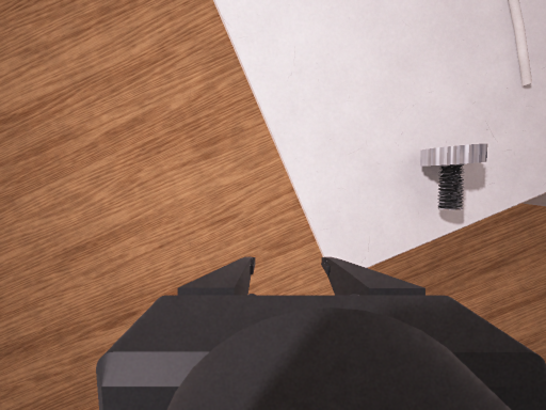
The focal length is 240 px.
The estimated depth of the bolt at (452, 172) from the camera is 8.3 inches.
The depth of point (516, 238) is 35.0 inches.
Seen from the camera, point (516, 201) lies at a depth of 9.7 inches.
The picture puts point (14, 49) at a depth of 30.4 inches.
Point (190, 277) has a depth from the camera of 35.0 inches.
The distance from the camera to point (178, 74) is 31.1 inches.
